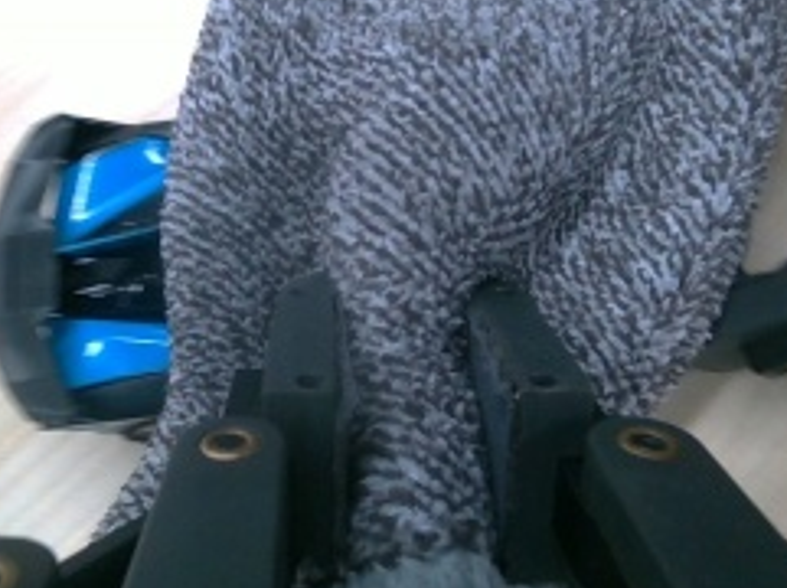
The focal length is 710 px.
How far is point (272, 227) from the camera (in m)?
0.109
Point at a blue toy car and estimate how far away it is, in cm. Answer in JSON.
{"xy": [73, 279], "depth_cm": 14.1}
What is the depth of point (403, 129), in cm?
9.8
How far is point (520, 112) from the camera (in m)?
0.096
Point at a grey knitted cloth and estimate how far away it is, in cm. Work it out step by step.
Position in the image: (481, 99)
Edge pixels: (166, 206), (705, 338)
Apparent size = √((705 − 166)² + (338 − 206)²) = 555 px
Physical size ≈ 8.0 cm
Distance from the camera = focal length × physical size ÷ apparent size = 710 × 8.0 ÷ 555 = 10.2 cm
